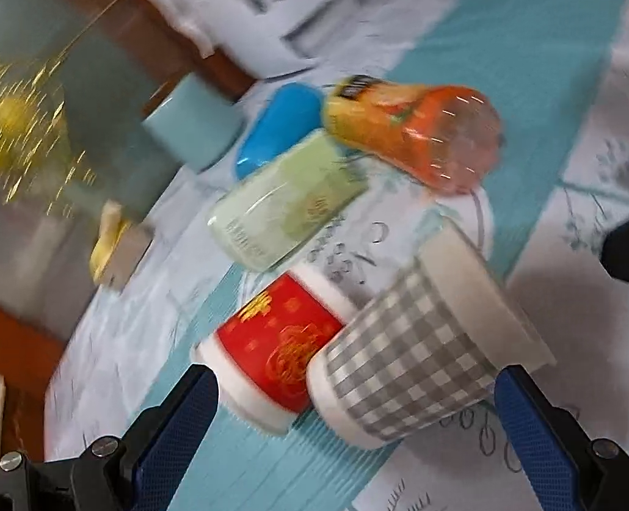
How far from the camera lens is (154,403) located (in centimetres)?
30.7

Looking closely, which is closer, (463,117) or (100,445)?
(100,445)

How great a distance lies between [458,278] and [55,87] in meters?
0.702

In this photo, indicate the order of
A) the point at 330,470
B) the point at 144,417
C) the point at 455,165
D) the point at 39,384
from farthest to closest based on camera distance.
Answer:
the point at 39,384 → the point at 455,165 → the point at 330,470 → the point at 144,417

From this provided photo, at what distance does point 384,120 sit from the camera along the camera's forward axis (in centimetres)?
21.7

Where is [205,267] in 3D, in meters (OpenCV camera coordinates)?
(-0.111, 0.012, 0.370)

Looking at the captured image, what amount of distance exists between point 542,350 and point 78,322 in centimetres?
76.0

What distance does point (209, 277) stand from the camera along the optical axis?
355 mm

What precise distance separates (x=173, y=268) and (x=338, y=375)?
0.337m

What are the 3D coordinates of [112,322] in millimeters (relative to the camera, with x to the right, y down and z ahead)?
(-293, 92, 479)

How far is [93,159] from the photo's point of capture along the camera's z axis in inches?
22.95

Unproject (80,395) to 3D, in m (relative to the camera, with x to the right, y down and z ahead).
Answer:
(-0.343, 0.195, 0.440)

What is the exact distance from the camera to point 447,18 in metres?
0.370

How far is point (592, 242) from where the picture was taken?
0.490 feet

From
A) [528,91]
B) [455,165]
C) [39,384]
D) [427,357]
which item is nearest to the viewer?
[427,357]

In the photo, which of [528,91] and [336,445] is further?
[528,91]

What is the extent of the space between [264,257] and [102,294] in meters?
0.461

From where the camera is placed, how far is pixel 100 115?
568mm

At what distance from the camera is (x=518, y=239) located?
17.8 centimetres

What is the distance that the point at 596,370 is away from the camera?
0.120 m

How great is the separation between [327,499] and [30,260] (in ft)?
2.200

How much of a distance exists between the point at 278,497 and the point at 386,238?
173 mm

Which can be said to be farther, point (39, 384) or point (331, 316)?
point (39, 384)
